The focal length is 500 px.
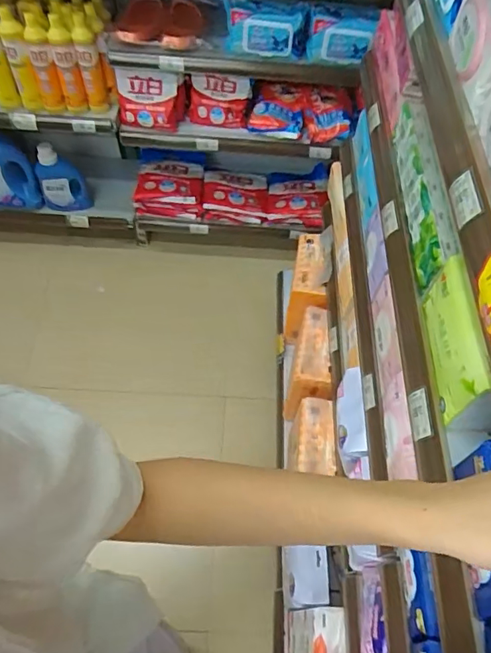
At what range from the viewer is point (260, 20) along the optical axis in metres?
1.151

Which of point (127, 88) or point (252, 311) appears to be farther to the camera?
point (252, 311)

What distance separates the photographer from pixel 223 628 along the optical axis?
1153 millimetres

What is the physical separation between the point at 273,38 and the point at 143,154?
0.612 m

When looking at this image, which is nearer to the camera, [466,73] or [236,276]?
[466,73]

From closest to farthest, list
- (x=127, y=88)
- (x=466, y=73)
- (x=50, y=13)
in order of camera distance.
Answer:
(x=466, y=73) < (x=50, y=13) < (x=127, y=88)

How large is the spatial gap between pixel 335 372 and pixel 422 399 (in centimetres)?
48.4

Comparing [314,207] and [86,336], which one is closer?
[314,207]

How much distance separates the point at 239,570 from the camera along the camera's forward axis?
119.5 cm

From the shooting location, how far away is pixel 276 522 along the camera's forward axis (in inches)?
12.16

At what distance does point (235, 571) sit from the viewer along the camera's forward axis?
1196mm

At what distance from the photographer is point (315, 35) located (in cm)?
119.8

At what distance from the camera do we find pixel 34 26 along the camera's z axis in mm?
1165

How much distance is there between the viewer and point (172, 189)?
1569 mm

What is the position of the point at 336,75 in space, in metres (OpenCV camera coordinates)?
(0.230, -0.635, 1.262)

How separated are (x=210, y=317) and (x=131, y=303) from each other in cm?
27.6

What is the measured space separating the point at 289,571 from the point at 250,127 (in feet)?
3.578

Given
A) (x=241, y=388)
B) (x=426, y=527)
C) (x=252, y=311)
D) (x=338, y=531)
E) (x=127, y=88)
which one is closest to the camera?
(x=426, y=527)

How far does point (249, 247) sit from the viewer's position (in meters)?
1.724

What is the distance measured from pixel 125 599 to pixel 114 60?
47.89 inches

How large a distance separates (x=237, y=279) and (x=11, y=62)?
0.851m

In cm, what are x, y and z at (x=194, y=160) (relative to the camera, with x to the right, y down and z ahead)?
(-16.8, -54.4, 164.0)

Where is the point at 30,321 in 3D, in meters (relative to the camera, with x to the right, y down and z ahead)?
(-0.753, -0.016, 1.756)
